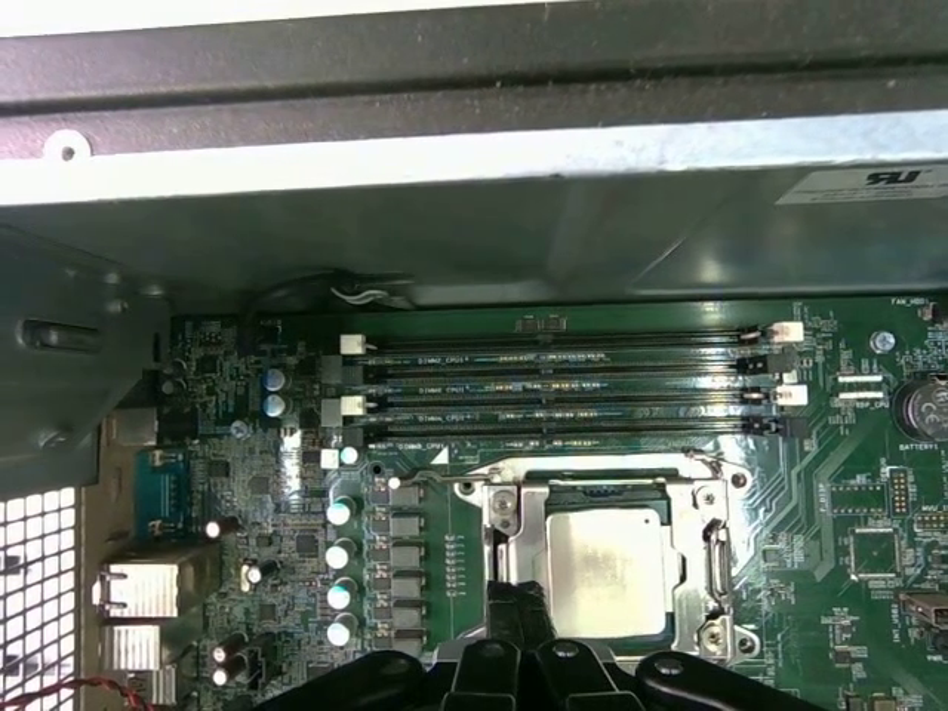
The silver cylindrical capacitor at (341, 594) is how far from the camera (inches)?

approximately 7.8 in

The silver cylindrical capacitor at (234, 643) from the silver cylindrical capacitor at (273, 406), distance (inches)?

approximately 3.3 in

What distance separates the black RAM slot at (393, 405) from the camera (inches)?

approximately 8.2 in

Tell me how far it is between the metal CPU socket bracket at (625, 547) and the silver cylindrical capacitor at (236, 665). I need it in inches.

approximately 5.4 in

